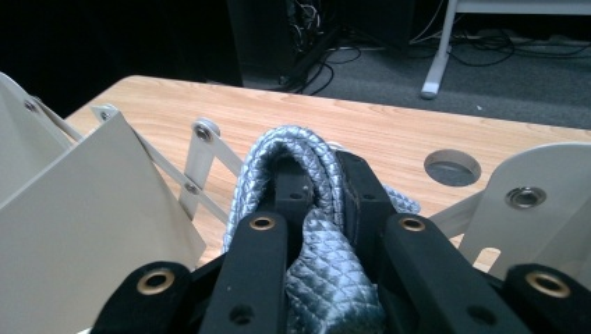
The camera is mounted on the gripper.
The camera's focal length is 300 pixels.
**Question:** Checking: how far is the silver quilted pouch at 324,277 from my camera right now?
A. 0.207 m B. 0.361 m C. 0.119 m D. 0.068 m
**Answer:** D. 0.068 m

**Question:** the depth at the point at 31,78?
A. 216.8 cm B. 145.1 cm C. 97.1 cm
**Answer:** C. 97.1 cm

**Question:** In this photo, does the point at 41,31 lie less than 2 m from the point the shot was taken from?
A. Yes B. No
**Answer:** A. Yes

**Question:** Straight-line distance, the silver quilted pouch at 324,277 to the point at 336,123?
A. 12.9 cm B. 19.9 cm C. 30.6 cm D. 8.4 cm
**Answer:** C. 30.6 cm

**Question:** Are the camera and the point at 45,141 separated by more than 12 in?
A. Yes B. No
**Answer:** B. No

